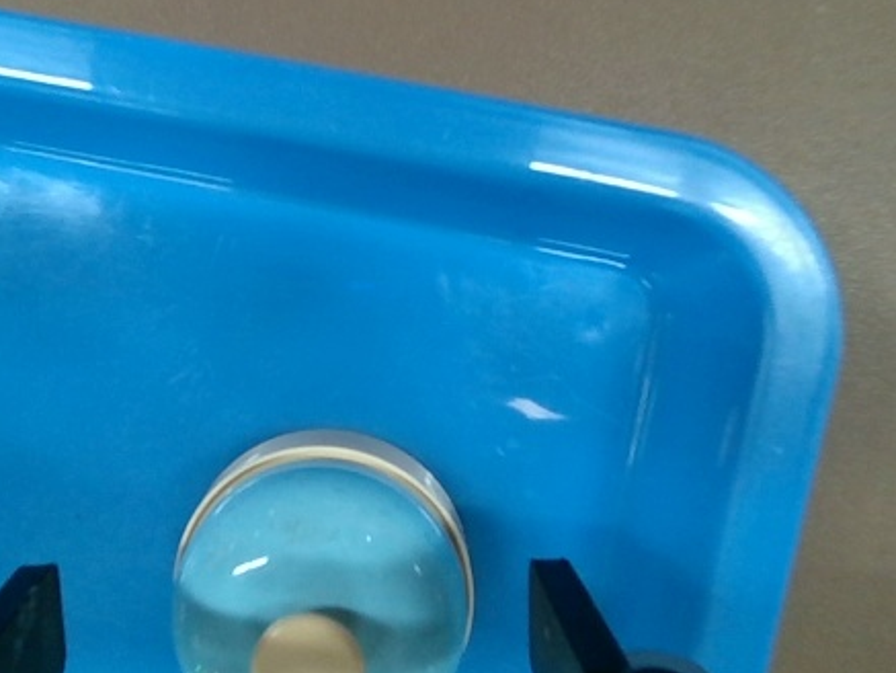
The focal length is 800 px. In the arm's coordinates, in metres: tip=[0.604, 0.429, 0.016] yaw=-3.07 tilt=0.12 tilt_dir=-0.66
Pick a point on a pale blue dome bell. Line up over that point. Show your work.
Pale blue dome bell: at (322, 598)
Where the gripper would land: (294, 575)
Gap right in the image ≈ 0.008 m
Gap up in the image ≈ 0.005 m, after correcting for the viewing angle (in raw pixels, the point is below the landing spot)
Image right, in the arm's axes = (cos(yaw), sin(yaw)) = (cos(-3.07), sin(-3.07)) = (-0.997, -0.072)
Image up, in the arm's axes = (-sin(yaw), cos(yaw)) = (0.072, -0.997)
Move = gap right * image right + gap up * image up = 0.008 * (-0.997, -0.072) + 0.005 * (0.072, -0.997) = (-0.008, -0.006) m
Target = tip + move = (0.604, 0.429) + (-0.008, -0.006) = (0.596, 0.423) m
Distance to move = sqrt((-0.008)^2 + (-0.006)^2) = 0.010 m
Lined up to begin with (within 0.02 m)? 0.010 < 0.02, so yes
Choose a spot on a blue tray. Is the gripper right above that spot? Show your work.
Blue tray: at (784, 405)
Where the gripper would land: (294, 575)
Gap right in the image ≈ 0.091 m
Gap up in the image ≈ 0.039 m
Image right, in the arm's axes = (cos(yaw), sin(yaw)) = (cos(-3.07), sin(-3.07)) = (-0.997, -0.072)
Image up, in the arm's axes = (-sin(yaw), cos(yaw)) = (0.072, -0.997)
Move = gap right * image right + gap up * image up = 0.091 * (-0.997, -0.072) + 0.039 * (0.072, -0.997) = (-0.088, -0.045) m
Target = tip + move = (0.604, 0.429) + (-0.088, -0.045) = (0.516, 0.384) m
Distance to move = sqrt((-0.088)^2 + (-0.045)^2) = 0.099 m
Lined up (within 0.02 m)? 0.099 >= 0.02, so no
